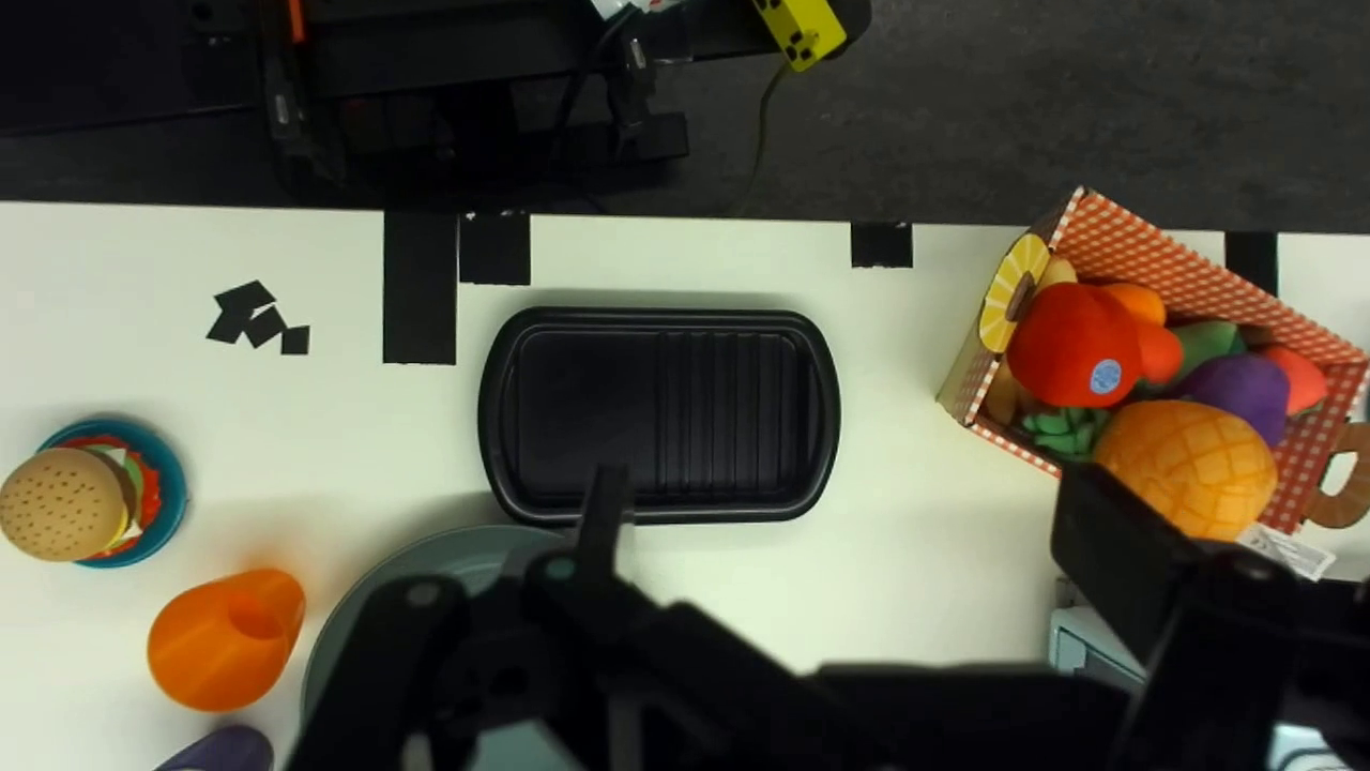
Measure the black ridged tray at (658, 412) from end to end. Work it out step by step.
Physical size ≈ 25.9 cm
Edges: (477, 416), (840, 416)
Size in pixels = 840 − 477 = 363 px
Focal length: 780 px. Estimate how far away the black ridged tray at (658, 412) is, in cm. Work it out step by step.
Depth = focal length × physical size ÷ size in pixels = 780 × 25.9 ÷ 363 = 55.7 cm
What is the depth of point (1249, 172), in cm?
148.3
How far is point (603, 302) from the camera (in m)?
0.572
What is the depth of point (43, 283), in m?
0.520
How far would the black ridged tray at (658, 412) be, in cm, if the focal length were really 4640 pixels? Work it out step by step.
Depth = focal length × physical size ÷ size in pixels = 4640 × 25.9 ÷ 363 = 331.1 cm
